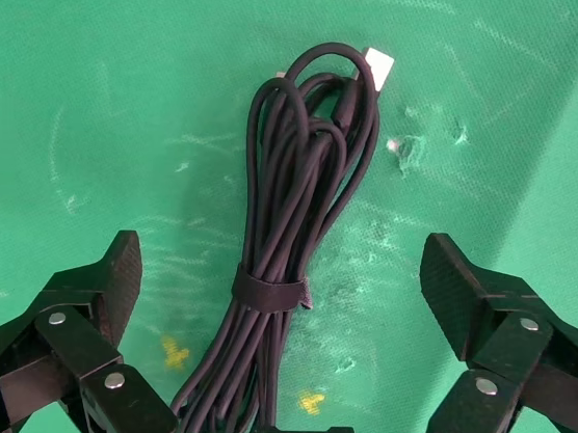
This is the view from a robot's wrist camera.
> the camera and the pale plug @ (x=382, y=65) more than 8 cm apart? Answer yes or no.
yes
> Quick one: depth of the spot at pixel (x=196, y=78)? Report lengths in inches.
5.4 in
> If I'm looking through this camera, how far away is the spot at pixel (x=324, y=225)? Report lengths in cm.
14.3 cm
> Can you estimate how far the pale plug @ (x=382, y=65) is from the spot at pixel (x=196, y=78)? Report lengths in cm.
5.8 cm
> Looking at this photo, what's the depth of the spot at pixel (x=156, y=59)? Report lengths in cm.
13.4 cm
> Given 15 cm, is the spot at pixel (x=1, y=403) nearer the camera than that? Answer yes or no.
yes
